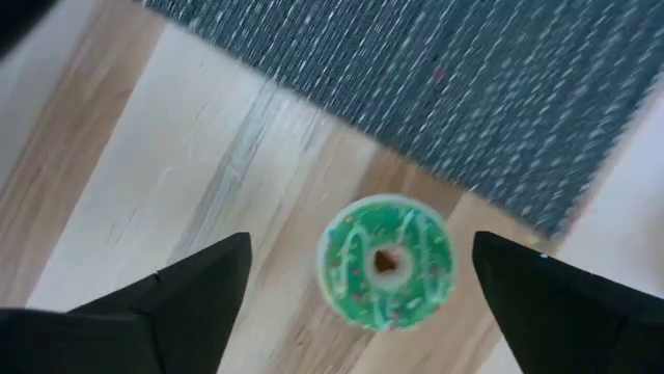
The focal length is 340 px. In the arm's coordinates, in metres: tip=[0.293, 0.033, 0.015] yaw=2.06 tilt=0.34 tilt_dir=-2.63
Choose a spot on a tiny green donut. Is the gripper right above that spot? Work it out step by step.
Tiny green donut: at (384, 299)
Spot straight below the gripper: (365, 248)
Gap right in the image ≈ 0.006 m
Gap up in the image ≈ -0.018 m
Image right, in the arm's axes = (cos(yaw), sin(yaw)) = (cos(2.06), sin(2.06)) = (-0.470, 0.883)
Image up, in the arm's axes = (-sin(yaw), cos(yaw)) = (-0.883, -0.470)
Move = gap right * image right + gap up * image up = 0.006 * (-0.470, 0.883) + (-0.018) * (-0.883, -0.470) = (0.013, 0.014) m
Goal = tip + move = (0.293, 0.033) + (0.013, 0.014) = (0.306, 0.047) m
Distance to move = sqrt(0.013^2 + 0.014^2) = 0.019 m
Lined up (within 0.02 m)? 0.019 < 0.02, so yes
